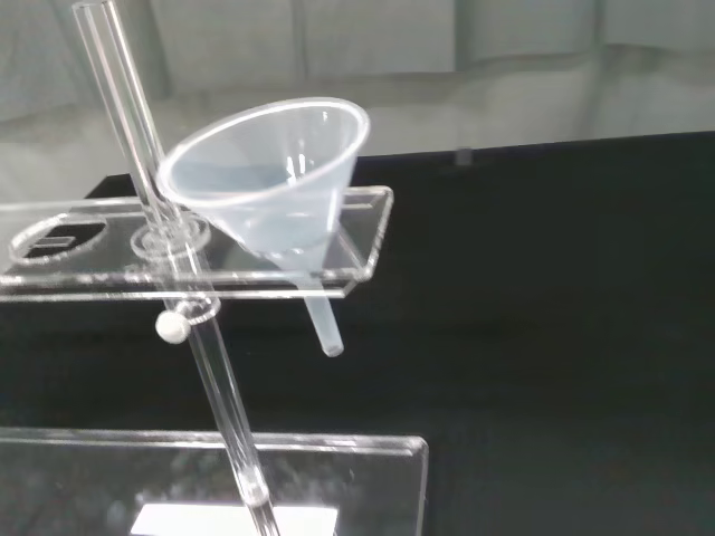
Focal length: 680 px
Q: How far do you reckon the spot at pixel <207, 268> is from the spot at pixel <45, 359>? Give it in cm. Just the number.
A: 35.1
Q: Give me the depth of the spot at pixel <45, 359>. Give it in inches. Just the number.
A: 22.5
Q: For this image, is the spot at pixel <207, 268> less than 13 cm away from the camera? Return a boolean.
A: False
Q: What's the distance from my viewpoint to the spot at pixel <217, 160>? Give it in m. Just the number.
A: 0.311
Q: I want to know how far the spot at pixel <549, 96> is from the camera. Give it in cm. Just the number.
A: 118.2
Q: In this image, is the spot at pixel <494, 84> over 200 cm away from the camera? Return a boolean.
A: False
